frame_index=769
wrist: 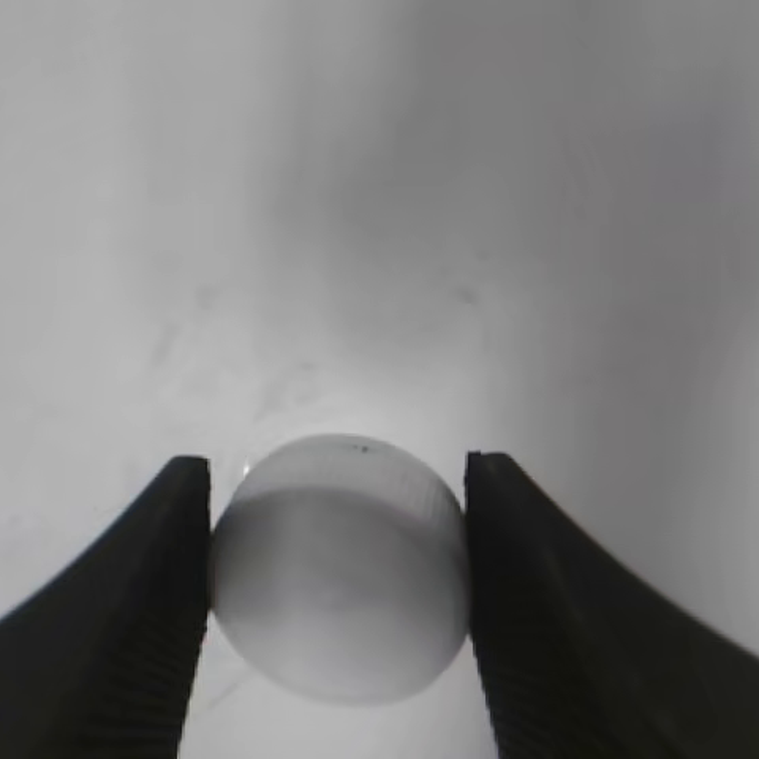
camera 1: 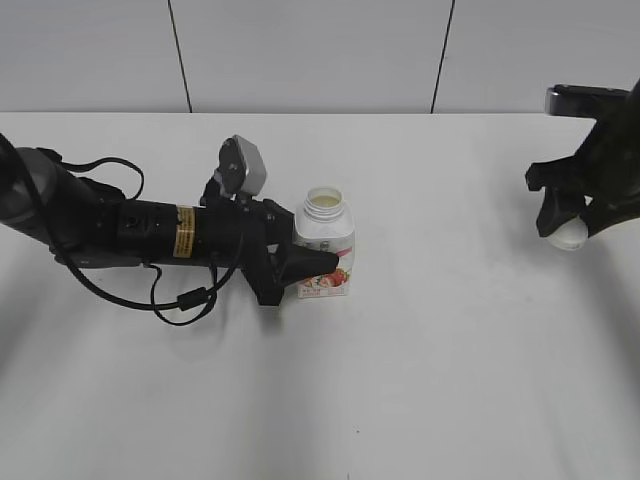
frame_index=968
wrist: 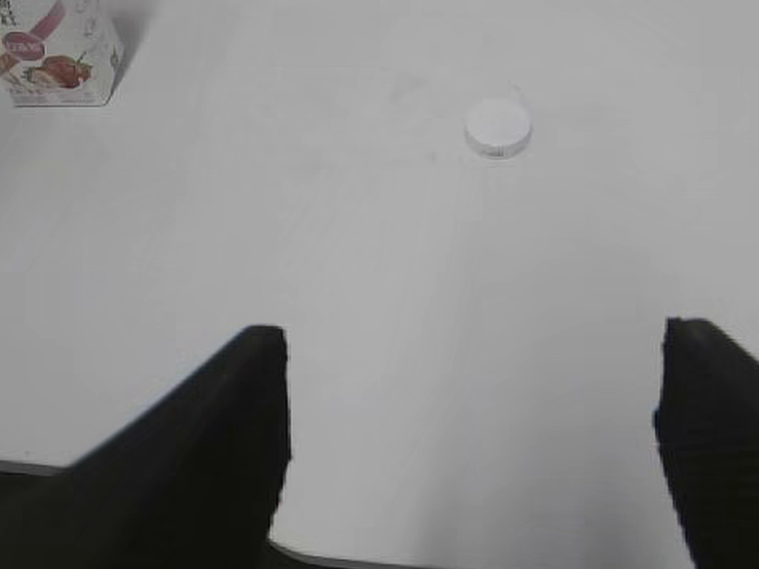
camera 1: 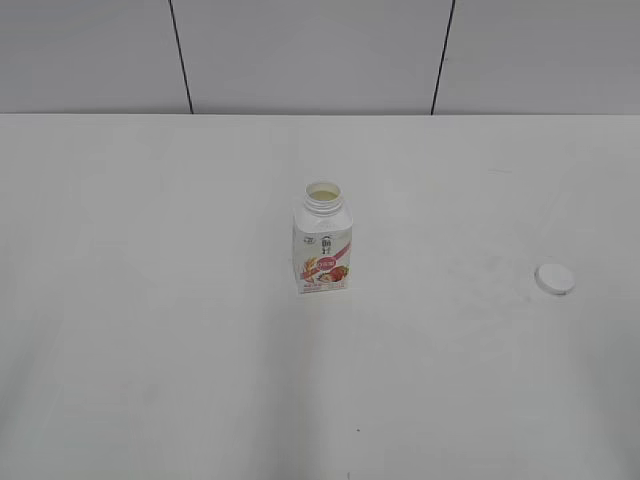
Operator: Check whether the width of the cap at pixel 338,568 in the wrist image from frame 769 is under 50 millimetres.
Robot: Yes
